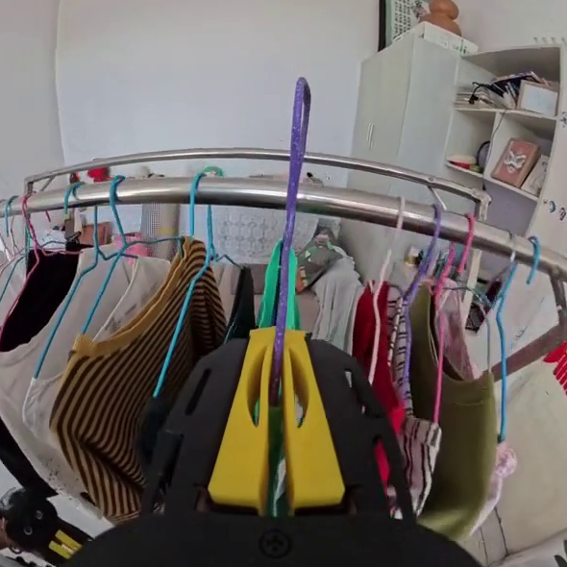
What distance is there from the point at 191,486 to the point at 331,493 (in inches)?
1.36

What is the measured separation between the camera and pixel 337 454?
61 millimetres

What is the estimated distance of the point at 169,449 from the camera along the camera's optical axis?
60 mm

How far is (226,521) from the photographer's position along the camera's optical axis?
1.54 inches

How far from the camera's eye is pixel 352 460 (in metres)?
0.058

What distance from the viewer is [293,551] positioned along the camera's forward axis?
1.35 inches

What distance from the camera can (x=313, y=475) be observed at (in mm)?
55

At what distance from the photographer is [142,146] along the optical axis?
6.958ft

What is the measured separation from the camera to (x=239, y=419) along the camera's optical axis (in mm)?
71

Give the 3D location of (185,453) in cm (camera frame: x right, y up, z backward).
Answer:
(-2.6, -4.4, -5.9)

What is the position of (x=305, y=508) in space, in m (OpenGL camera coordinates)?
(0.006, -0.053, -0.049)

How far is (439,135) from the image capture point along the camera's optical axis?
1.303 m

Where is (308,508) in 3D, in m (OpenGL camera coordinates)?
(0.007, -0.053, -0.049)
